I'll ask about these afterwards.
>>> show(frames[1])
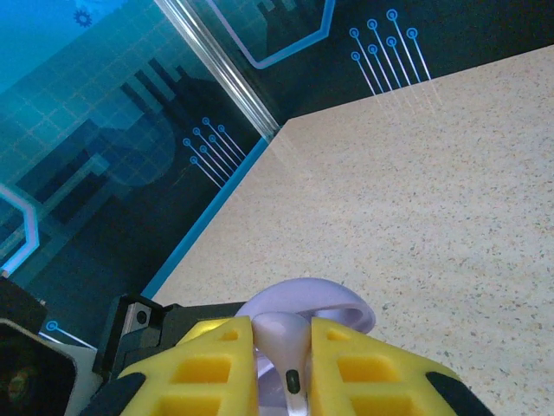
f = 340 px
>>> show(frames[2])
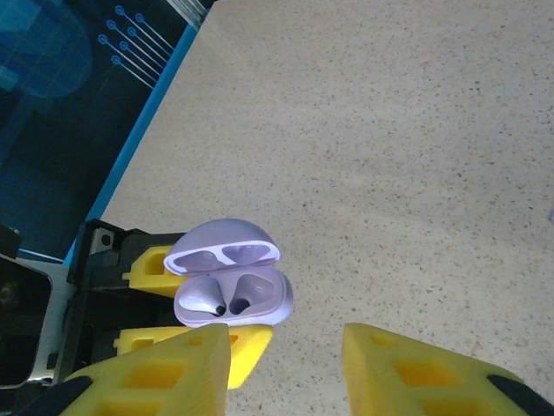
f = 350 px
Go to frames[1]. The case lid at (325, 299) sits 10.1 cm from the camera.
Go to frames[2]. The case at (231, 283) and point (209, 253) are 1.5 cm apart.
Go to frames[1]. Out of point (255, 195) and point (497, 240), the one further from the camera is point (255, 195).
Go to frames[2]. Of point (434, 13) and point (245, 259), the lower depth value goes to point (245, 259).
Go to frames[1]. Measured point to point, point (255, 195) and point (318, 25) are 33.7 cm apart.
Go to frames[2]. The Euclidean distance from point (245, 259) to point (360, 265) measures 22.6 cm.
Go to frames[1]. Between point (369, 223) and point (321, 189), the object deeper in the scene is point (321, 189).
